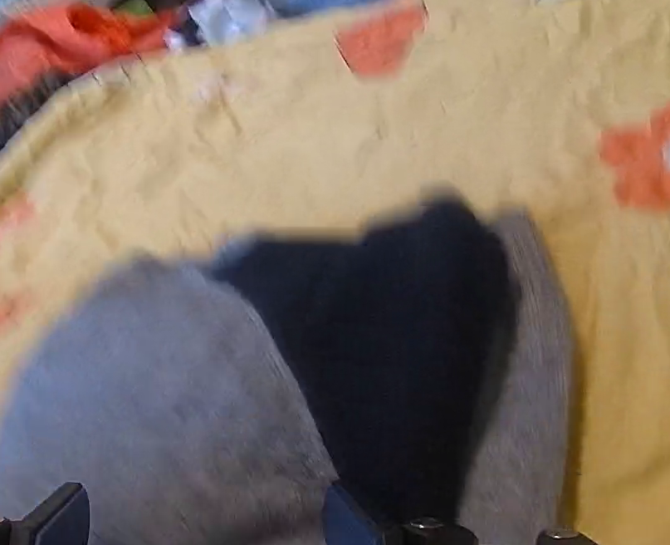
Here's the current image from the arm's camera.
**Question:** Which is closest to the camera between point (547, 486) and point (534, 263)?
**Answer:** Point (547, 486) is the nearer one.

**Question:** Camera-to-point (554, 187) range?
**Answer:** Depth: 27.0 cm.

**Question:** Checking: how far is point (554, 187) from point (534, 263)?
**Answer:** approx 8.1 cm

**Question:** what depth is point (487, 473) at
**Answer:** Roughly 14.5 cm from the viewpoint.

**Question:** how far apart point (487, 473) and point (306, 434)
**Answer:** I get 4.8 cm.

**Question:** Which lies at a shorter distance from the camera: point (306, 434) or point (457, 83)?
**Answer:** That's point (306, 434).

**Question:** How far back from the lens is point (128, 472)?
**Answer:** Point (128, 472) sits about 15.8 cm away.

